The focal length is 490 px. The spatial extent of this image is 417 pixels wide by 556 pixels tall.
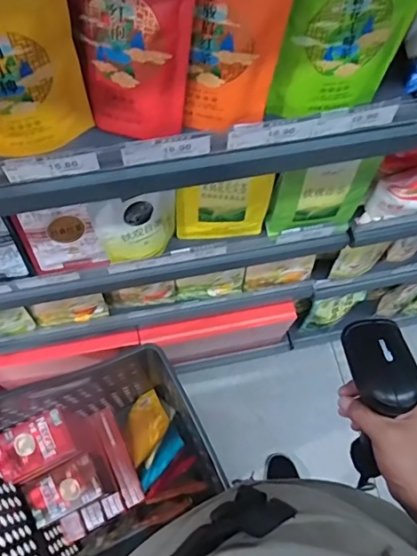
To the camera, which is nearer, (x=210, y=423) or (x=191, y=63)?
(x=191, y=63)

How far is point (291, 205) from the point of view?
0.796 metres

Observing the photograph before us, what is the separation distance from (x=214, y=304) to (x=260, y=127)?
2.012 ft

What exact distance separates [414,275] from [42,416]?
945mm

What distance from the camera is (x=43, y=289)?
0.822m

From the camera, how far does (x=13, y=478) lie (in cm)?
100.5

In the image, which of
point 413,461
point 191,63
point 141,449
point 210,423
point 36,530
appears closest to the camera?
point 413,461

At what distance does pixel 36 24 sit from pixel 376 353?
444mm

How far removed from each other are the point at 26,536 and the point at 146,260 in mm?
632

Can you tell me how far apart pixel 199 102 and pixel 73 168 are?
15.8cm

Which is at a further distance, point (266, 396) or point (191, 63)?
point (266, 396)

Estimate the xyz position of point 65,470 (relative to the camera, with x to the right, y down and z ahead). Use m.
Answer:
(-0.317, 0.426, 1.078)

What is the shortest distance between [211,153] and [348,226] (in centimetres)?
39.9

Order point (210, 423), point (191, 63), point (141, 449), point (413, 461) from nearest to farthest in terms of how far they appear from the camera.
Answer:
1. point (413, 461)
2. point (191, 63)
3. point (141, 449)
4. point (210, 423)

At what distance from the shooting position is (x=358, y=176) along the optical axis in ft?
2.467

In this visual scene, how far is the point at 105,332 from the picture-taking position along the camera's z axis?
3.649 ft

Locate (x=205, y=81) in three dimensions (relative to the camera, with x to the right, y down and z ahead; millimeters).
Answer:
(-3, -208, 530)

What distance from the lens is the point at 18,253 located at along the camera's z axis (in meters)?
0.776

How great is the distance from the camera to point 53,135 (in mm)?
549

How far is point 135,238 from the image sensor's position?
30.64 inches

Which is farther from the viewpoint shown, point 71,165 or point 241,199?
point 241,199

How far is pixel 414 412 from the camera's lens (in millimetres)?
483

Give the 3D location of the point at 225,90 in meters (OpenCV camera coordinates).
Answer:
(0.018, -0.202, 0.539)
